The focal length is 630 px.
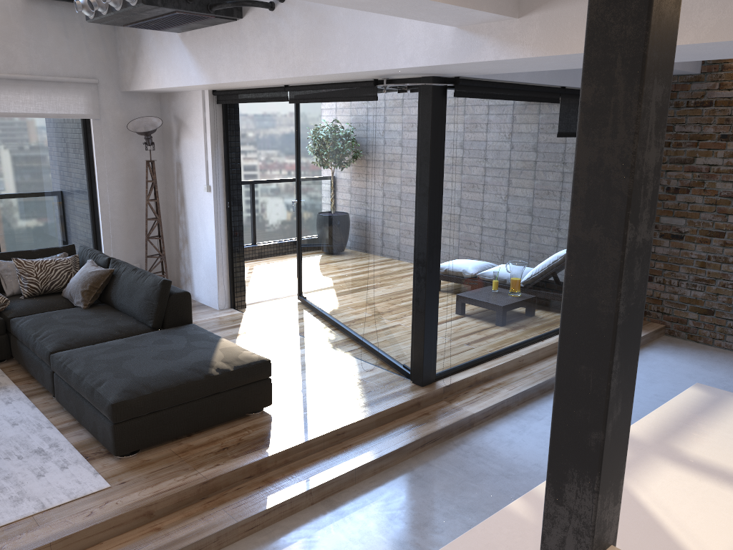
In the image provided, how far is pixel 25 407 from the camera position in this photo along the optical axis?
3.99 m

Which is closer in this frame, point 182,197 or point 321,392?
point 321,392

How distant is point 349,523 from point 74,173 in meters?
4.54

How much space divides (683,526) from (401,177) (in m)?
3.12

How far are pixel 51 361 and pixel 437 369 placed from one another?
2545mm

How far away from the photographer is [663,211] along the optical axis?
19.8 ft

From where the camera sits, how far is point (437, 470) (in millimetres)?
3705

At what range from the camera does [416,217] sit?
4.22 meters

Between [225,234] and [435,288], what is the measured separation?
2.59 meters

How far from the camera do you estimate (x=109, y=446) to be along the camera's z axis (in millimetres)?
3382

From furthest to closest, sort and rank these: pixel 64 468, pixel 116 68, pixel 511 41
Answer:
1. pixel 116 68
2. pixel 64 468
3. pixel 511 41

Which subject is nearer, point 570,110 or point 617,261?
point 617,261

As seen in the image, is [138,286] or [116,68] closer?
[138,286]

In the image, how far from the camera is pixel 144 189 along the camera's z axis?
646cm

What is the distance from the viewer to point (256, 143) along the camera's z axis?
1690 inches

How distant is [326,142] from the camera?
221 inches

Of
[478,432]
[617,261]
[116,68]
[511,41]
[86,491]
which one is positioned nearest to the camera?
[617,261]

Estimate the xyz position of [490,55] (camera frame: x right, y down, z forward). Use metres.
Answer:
(0.58, -1.08, 2.99)

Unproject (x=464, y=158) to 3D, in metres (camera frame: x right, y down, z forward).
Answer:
(0.67, -0.86, 4.31)

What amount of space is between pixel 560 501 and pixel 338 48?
321 centimetres

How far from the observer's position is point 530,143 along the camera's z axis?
15.7 feet

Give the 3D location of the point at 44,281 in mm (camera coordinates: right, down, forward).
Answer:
(-2604, -24, 5126)

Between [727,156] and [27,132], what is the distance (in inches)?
245
